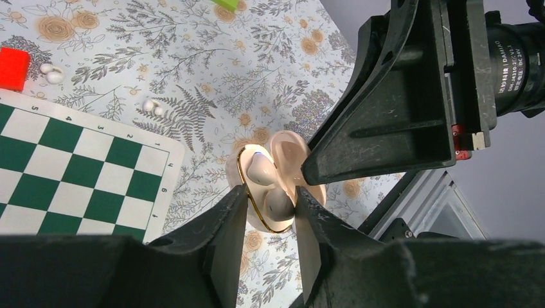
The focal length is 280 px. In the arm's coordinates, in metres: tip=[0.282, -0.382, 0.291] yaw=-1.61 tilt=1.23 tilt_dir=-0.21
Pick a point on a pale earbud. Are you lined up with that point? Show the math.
Pale earbud: pixel (261, 170)
Where the gripper would land if it went straight down: (269, 191)
Offset right in the picture: about -0.007 m
Offset up in the picture: about 0.010 m
Picture right, in the arm's axes = (cos(yaw), sin(yaw)) = (cos(-1.61), sin(-1.61)) = (-0.039, -0.999)
Picture up, in the arm's axes = (-sin(yaw), cos(yaw)) = (0.999, -0.039)
Move = offset right * picture right + offset up * picture up = -0.007 * (-0.039, -0.999) + 0.010 * (0.999, -0.039) = (0.010, 0.007) m
Goal = tip + move = (0.282, -0.382) + (0.010, 0.007) = (0.292, -0.375) m
Length of the move = sqrt(0.010^2 + 0.007^2) = 0.012 m
Lined up (within 0.02 m)? 0.012 < 0.02, so yes
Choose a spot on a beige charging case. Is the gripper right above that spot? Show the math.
Beige charging case: pixel (239, 160)
Where the gripper would land if it went straight down: (269, 191)
Offset right in the picture: about -0.018 m
Offset up in the picture: about 0.015 m
Picture right, in the arm's axes = (cos(yaw), sin(yaw)) = (cos(-1.61), sin(-1.61)) = (-0.039, -0.999)
Picture up, in the arm's axes = (-sin(yaw), cos(yaw)) = (0.999, -0.039)
Move = offset right * picture right + offset up * picture up = -0.018 * (-0.039, -0.999) + 0.015 * (0.999, -0.039) = (0.016, 0.017) m
Goal = tip + move = (0.282, -0.382) + (0.016, 0.017) = (0.298, -0.365) m
Length of the move = sqrt(0.016^2 + 0.017^2) = 0.023 m
Lined up (within 0.02 m)? 0.023 >= 0.02, so no
